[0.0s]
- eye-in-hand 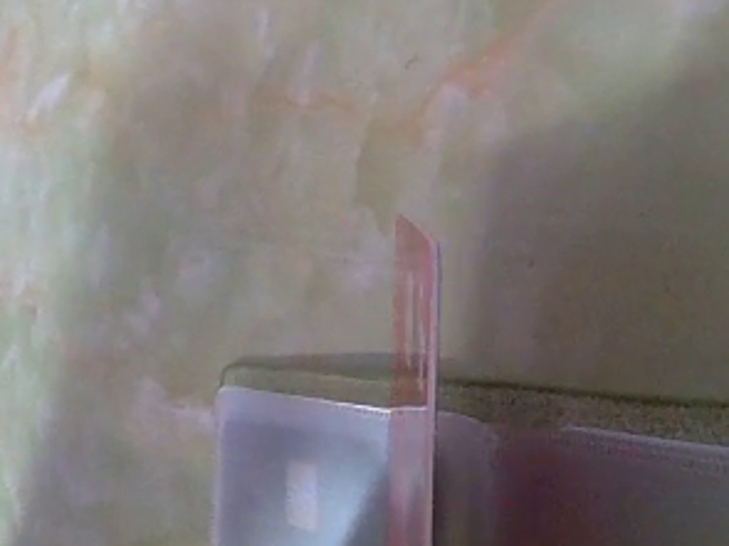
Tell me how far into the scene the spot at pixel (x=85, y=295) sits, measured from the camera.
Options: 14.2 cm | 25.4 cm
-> 25.4 cm
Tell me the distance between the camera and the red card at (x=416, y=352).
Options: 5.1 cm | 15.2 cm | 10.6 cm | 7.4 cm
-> 15.2 cm
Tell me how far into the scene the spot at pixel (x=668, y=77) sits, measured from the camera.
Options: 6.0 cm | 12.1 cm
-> 12.1 cm
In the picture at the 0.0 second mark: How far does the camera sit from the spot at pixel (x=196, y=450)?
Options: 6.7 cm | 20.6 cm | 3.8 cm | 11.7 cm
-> 20.6 cm
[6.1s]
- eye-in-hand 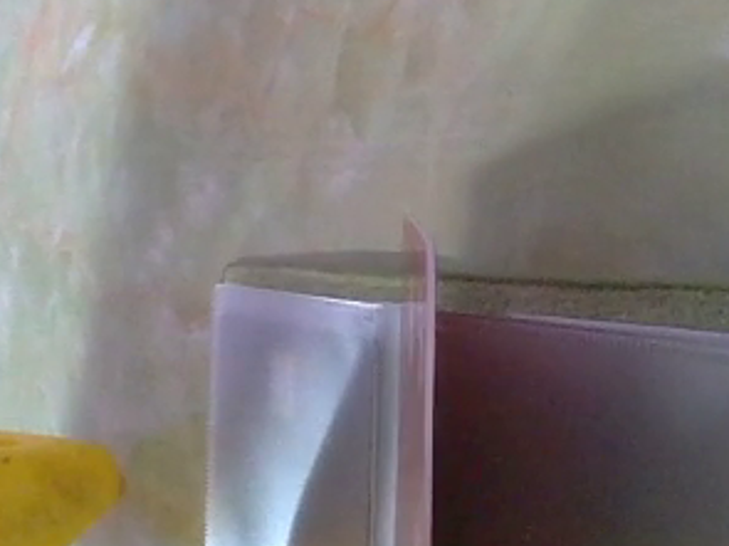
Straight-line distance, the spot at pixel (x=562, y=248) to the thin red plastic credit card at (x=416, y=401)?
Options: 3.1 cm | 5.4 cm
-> 3.1 cm
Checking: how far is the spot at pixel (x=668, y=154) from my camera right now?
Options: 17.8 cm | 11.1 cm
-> 11.1 cm
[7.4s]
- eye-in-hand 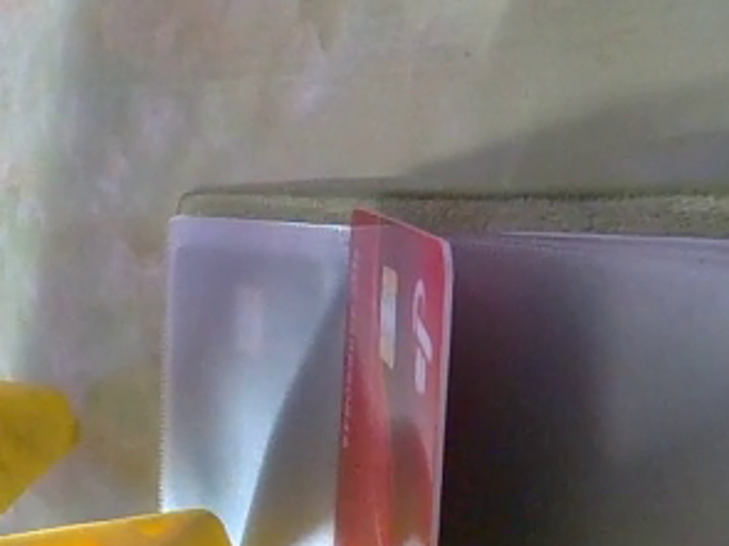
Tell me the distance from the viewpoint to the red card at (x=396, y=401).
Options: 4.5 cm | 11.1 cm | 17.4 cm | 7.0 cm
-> 11.1 cm
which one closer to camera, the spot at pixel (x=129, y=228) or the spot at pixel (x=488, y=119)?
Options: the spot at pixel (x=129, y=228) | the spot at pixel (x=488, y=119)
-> the spot at pixel (x=488, y=119)
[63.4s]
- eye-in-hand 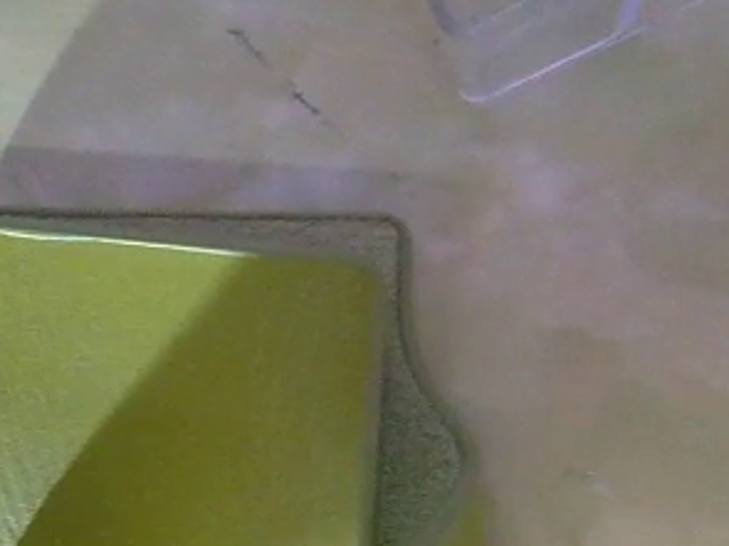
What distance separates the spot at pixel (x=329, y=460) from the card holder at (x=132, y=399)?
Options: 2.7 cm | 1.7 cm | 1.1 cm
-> 2.7 cm
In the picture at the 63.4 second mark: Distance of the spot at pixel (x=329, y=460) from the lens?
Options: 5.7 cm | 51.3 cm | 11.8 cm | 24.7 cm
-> 11.8 cm
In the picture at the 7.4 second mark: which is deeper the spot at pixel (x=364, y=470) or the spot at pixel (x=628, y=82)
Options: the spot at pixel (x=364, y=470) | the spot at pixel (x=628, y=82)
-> the spot at pixel (x=364, y=470)
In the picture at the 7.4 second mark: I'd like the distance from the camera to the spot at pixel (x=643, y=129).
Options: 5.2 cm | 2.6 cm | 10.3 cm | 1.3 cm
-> 10.3 cm
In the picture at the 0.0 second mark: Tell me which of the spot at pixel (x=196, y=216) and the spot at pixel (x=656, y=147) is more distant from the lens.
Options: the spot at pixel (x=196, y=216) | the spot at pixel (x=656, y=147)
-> the spot at pixel (x=196, y=216)
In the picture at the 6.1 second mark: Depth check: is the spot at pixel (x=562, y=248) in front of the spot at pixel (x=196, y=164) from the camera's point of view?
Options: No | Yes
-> Yes
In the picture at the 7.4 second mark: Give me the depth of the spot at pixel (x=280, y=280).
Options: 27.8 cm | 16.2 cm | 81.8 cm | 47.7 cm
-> 16.2 cm
